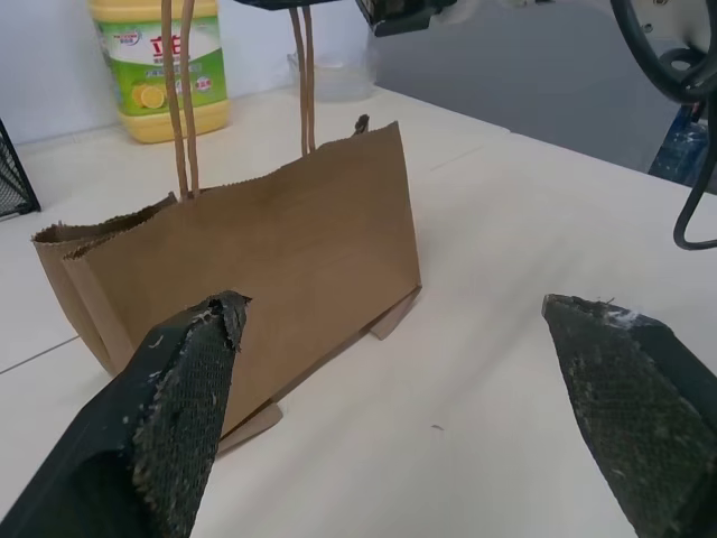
- point (240, 466) camera range: 0.249m
- the bag at (259, 248) / point (124, 327) distance: 0.076m
- additional distance point (14, 187) beyond the bag at (259, 248): 0.211m
- point (167, 250) depth from viewpoint: 0.193m
- point (295, 173) camera depth: 0.231m
